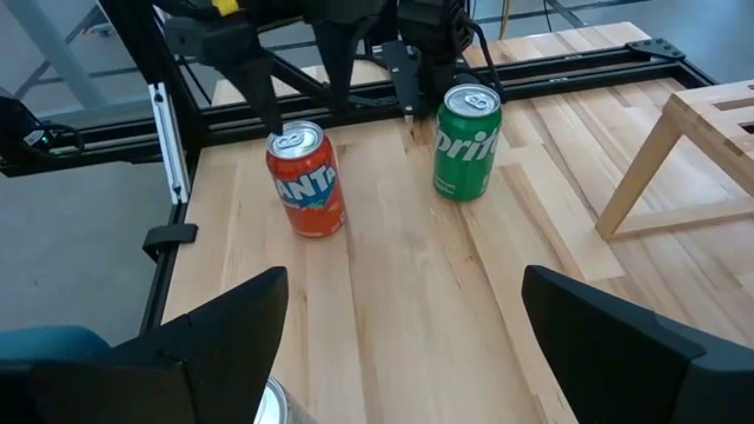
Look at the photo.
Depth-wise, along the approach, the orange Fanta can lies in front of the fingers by 25 cm.
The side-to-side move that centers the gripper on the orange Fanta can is 7 cm to the left.
